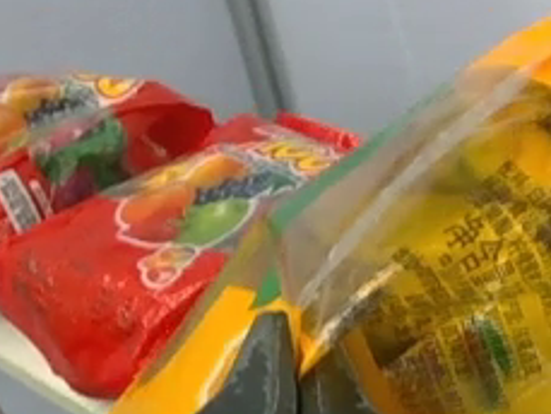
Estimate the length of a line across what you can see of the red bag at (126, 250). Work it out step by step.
Real size ≈ 15.5 cm
Opposite edges: (38, 345), (254, 115)
Size in pixels = √((254 - 38)² + (345 - 115)²) = 316 px
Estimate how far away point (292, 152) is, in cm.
42.9
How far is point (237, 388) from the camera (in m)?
0.107
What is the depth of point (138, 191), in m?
0.435
